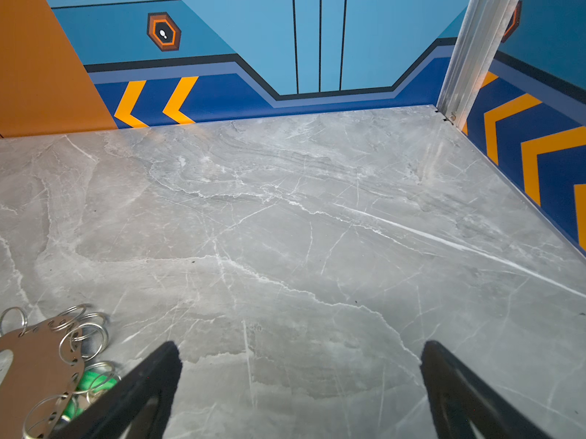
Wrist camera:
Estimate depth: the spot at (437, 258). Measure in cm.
21cm.
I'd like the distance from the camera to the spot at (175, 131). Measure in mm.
384mm.
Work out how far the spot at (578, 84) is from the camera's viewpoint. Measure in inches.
10in.
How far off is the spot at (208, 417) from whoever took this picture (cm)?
15cm.
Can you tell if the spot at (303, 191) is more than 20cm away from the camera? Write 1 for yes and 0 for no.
1
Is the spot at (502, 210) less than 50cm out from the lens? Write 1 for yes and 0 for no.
1
